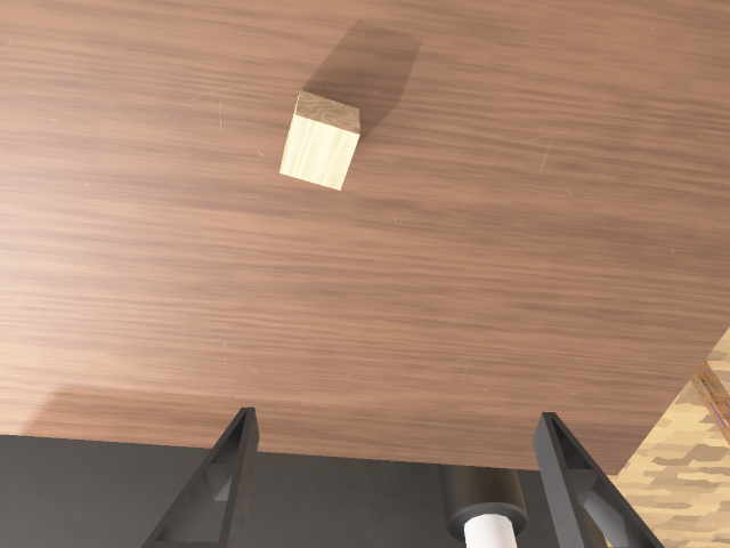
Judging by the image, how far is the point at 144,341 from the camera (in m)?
0.452

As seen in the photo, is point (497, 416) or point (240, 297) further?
point (497, 416)

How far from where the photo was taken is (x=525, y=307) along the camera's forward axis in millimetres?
435

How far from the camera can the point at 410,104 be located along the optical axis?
13.07 inches

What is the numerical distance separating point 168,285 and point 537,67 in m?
0.294

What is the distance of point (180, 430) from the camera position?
0.526m

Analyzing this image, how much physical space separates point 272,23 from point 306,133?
0.204 ft

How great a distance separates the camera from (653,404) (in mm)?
513

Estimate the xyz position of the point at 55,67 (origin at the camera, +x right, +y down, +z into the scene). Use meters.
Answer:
(-0.176, -0.117, 0.315)

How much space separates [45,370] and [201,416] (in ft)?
0.448

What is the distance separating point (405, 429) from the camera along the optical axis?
531 millimetres

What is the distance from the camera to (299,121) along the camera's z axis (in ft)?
0.982

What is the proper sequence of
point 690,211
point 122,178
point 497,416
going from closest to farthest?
1. point 122,178
2. point 690,211
3. point 497,416

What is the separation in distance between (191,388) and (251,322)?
10.1 cm

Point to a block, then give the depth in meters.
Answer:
[321, 140], 0.306 meters

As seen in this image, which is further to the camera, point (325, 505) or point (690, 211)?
point (325, 505)

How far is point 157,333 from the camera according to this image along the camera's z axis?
17.58 inches

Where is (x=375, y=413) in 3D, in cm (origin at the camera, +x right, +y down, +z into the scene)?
(1.0, 13.0, 51.5)
